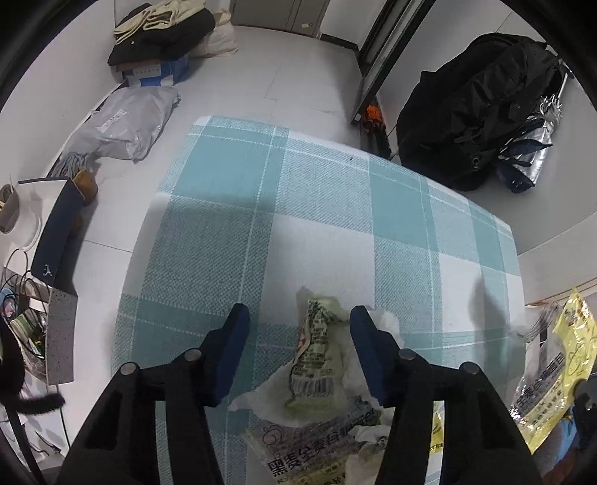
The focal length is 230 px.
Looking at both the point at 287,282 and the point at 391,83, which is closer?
the point at 287,282

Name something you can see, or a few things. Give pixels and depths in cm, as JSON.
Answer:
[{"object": "table", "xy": [328, 208], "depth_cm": 16.0}, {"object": "green wrapper", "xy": [317, 358], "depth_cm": 11.0}]

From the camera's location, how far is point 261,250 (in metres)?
0.14

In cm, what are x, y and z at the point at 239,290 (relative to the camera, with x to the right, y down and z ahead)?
(-3.3, 2.0, 12.7)

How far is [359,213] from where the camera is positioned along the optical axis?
0.543ft

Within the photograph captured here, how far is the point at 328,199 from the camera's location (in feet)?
0.53

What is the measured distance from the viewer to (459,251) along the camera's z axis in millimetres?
186

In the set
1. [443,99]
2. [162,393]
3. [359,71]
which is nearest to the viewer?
[162,393]

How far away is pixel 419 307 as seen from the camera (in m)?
0.15

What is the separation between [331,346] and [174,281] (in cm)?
9.4

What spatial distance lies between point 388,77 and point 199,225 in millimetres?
1190

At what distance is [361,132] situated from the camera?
0.85 metres

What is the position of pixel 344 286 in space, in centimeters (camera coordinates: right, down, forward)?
(3.0, 2.1, 14.4)

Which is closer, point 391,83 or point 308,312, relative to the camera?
point 308,312

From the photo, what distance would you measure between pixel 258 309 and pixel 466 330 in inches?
7.23

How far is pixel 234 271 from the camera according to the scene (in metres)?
0.13

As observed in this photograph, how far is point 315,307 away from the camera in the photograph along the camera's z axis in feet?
0.41

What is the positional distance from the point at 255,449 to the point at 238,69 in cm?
135.2
